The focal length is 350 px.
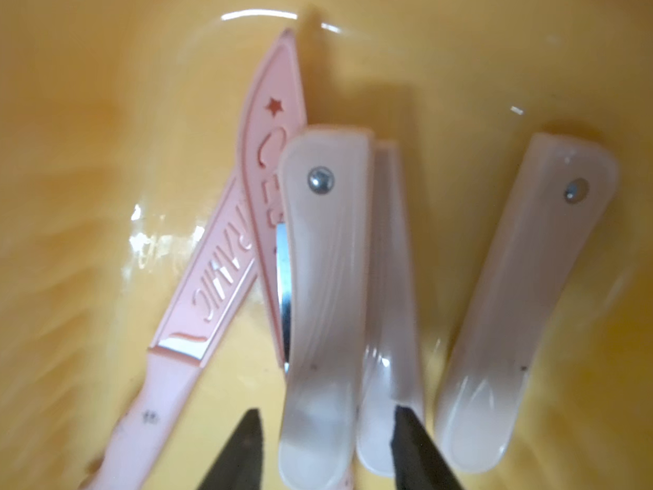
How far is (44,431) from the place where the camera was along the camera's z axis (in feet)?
0.376

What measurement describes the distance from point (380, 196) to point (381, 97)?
0.023 m

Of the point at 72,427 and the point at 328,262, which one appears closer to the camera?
the point at 328,262

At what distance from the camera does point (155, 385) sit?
0.385ft

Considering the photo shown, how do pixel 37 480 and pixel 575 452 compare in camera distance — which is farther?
pixel 37 480

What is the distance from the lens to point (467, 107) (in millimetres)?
86

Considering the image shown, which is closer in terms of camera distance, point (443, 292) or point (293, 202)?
point (293, 202)

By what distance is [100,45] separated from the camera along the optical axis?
2.95 inches

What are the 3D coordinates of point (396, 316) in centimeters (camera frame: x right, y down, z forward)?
(1.9, 1.7, 9.4)

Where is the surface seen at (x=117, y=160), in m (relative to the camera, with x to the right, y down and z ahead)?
(-0.055, -0.021, 0.093)

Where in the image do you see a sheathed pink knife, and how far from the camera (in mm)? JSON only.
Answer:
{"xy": [210, 284], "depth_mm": 104}

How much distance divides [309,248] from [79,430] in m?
0.117

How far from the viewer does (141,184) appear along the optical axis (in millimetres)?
100

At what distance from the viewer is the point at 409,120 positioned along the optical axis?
0.288ft

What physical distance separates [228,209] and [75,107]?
0.039 m

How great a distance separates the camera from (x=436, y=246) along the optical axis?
0.322 feet

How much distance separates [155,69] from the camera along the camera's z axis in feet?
0.280

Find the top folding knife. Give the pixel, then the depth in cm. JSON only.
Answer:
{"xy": [328, 269], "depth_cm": 7.9}

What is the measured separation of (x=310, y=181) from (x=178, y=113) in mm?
45
